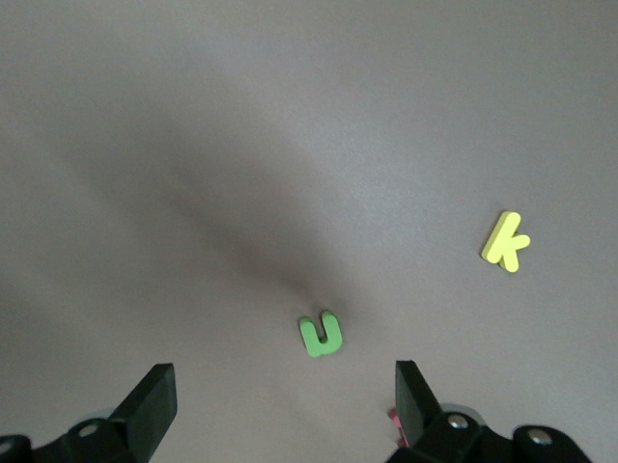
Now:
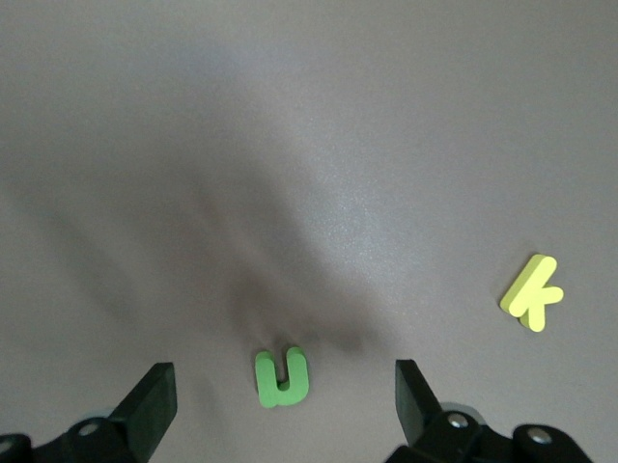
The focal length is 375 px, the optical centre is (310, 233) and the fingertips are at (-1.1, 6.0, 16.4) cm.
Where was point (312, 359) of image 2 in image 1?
[341, 318]
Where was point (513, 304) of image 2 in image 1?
[490, 253]
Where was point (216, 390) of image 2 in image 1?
[275, 349]
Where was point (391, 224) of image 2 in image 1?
[384, 207]
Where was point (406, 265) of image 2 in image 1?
[401, 237]
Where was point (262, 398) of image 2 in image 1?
[309, 351]
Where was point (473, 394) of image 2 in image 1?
[472, 326]
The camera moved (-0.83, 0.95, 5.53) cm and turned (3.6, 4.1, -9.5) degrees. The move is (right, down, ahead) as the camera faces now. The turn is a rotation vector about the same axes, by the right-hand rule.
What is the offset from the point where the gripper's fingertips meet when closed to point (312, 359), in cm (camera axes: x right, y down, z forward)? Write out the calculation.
Match in image 1: (341, 318)
Lens distortion: small
Without the rotation = (341, 318) rotated by (-3.6, -4.1, 9.5) degrees = (298, 345)
Parallax in x = 298 - 312 = -14 px
Pixels from centre = 298 - 310 = -12 px
Depth = (focal length · move right - pixels from centre · move ahead) / parallax = (375 · (-0.83) - (-12) · 5.53) / (-14) = (-311.25 - (-66.36)) / (-14) = -244.89 / (-14) = 17.5 cm
Right of the camera = (x - centre x) · depth / focal length = (312 - 310) · 17.5 / 375 = 0.1 cm
Down from the camera = (y - centre y) · depth / focal length = (359 - 233) · 17.5 / 375 = 5.9 cm
Offset = (right, down, depth) - fingertips = (0.1, 5.9, 17.5) - (-1.1, 6.0, 16.4) = (1.2, -0.1, 1.1) cm
Between the fingers? maybe
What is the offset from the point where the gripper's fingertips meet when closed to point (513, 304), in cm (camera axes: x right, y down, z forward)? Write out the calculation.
Match in image 1: (490, 253)
Lens distortion: small
Without the rotation = (490, 253) rotated by (-3.6, -4.1, 9.5) degrees = (452, 302)
Parallax in x = 452 - 513 = -61 px
Pixels from centre = 452 - 310 = 142 px
Depth = (focal length · move right - pixels from centre · move ahead) / parallax = (375 · (-0.83) - 142 · 5.53) / (-61) = (-311.25 - 785.26) / (-61) = -1096.51 / (-61) = 18.0 cm
Right of the camera = (x - centre x) · depth / focal length = (513 - 310) · 18.0 / 375 = 9.7 cm
Down from the camera = (y - centre y) · depth / focal length = (304 - 233) · 18.0 / 375 = 3.4 cm
Offset = (right, down, depth) - fingertips = (9.7, 3.4, 18.0) - (-1.1, 6.0, 16.4) = (10.8, -2.6, 1.6) cm
Between the fingers? no
